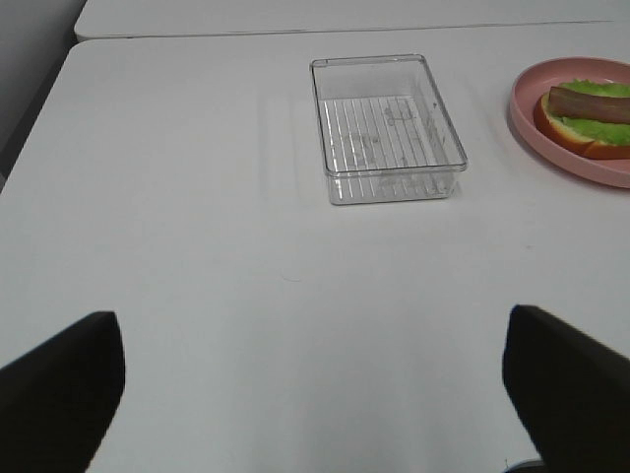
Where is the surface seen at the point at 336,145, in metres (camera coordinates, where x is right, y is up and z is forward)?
(0.026, 0.077, 0.540)

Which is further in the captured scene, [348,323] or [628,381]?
[348,323]

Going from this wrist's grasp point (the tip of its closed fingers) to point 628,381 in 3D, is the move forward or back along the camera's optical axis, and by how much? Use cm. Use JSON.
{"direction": "back", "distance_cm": 3.7}

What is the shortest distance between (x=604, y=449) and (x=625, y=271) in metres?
0.407

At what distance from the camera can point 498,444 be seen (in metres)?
0.332

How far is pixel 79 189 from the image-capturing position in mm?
493

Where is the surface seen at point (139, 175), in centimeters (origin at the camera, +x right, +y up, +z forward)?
(-18.0, 4.0, 50.6)

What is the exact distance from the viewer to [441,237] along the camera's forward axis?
0.452 meters

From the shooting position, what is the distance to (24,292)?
1.356 ft

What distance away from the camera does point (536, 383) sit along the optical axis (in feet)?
0.350

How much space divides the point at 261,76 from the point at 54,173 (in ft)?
0.886

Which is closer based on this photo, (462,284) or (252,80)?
(462,284)

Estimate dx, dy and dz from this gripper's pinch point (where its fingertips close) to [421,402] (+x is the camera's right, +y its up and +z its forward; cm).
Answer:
(7.8, -10.3, 23.0)

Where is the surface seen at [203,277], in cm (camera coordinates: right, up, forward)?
(-9.6, -5.4, 42.3)

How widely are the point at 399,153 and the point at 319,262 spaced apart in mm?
171

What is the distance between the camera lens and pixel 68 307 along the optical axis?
403 millimetres

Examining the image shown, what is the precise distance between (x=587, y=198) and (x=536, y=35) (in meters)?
0.313

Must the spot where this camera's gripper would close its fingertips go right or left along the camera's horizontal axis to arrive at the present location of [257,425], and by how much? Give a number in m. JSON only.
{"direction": "left", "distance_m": 0.039}

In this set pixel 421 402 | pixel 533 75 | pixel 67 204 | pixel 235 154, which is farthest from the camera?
pixel 533 75

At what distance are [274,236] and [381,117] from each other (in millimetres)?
213

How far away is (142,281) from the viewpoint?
1.378 ft

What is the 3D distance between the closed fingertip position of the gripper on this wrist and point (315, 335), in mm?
273

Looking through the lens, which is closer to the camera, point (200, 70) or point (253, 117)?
point (253, 117)

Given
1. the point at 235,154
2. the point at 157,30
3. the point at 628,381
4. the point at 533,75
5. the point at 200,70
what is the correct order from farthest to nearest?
the point at 157,30, the point at 200,70, the point at 533,75, the point at 235,154, the point at 628,381

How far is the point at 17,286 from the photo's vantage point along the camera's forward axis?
41.7 centimetres

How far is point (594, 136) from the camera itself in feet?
1.651

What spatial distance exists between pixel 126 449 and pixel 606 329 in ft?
1.215
